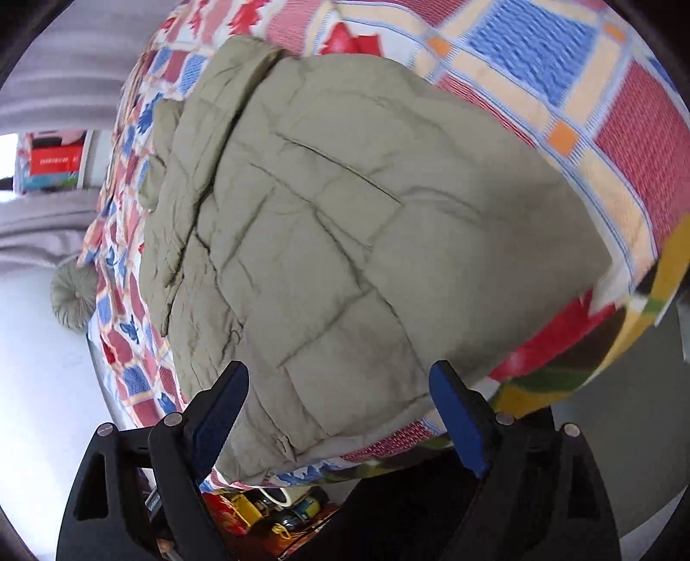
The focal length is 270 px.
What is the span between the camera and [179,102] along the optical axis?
0.30 metres

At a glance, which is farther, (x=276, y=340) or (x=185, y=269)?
(x=185, y=269)

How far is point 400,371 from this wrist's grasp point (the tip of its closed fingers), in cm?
3.8

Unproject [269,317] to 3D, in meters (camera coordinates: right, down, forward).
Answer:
(-0.057, 0.019, 0.220)

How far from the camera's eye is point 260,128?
0.700 feet

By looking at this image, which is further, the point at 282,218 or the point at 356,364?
the point at 282,218

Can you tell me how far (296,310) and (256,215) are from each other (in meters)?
0.10

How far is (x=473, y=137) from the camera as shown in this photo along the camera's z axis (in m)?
0.11

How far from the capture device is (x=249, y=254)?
23.8 centimetres

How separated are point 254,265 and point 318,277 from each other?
8.1cm

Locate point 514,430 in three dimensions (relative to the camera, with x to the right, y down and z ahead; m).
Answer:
(0.056, 0.042, 0.062)

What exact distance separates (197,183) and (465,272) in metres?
0.32

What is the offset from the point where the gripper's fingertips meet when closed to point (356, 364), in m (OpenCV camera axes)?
(0.011, 0.007, 0.034)

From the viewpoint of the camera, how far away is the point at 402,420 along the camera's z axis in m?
0.14

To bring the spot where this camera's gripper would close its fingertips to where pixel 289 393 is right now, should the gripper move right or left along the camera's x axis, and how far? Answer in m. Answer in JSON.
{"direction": "left", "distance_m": 0.039}

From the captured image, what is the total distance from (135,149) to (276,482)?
0.80 metres

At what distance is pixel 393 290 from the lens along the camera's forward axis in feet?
0.49

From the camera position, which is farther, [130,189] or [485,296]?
[130,189]

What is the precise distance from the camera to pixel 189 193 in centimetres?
29.9

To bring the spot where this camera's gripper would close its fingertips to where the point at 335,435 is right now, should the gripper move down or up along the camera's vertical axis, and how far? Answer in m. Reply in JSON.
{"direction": "down", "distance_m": 0.065}

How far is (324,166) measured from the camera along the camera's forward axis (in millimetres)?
174

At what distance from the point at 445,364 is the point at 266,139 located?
233mm

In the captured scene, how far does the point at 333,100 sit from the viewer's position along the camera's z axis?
0.525ft

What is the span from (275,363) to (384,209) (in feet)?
0.49

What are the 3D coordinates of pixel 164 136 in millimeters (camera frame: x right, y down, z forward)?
(-295, -273, 323)

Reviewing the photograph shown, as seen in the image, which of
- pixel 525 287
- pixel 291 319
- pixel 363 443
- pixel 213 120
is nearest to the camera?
pixel 525 287

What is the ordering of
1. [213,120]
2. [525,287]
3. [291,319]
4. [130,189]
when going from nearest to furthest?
[525,287], [291,319], [213,120], [130,189]
